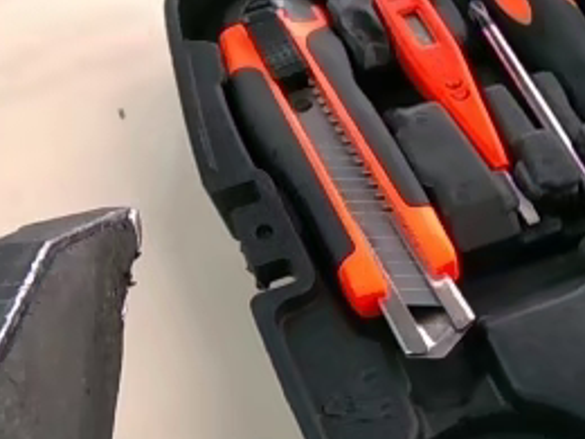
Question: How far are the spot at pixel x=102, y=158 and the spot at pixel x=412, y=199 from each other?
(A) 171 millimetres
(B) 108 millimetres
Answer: (B) 108 millimetres

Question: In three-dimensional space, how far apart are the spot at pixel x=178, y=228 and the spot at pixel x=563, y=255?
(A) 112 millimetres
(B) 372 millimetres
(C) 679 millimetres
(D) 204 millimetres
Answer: (A) 112 millimetres

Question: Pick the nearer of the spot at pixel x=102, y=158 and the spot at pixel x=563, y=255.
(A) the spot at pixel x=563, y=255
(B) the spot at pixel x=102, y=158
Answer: (A) the spot at pixel x=563, y=255

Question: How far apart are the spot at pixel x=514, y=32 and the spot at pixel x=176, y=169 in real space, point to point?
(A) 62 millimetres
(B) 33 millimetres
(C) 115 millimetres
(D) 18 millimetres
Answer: (C) 115 millimetres

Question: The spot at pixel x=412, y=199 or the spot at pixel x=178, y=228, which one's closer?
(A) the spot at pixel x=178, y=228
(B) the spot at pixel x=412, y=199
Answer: (B) the spot at pixel x=412, y=199

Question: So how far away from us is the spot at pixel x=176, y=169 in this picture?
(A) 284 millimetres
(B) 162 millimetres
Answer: (A) 284 millimetres

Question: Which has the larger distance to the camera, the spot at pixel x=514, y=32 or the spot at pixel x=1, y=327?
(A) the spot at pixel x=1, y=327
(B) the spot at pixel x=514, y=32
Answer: (B) the spot at pixel x=514, y=32

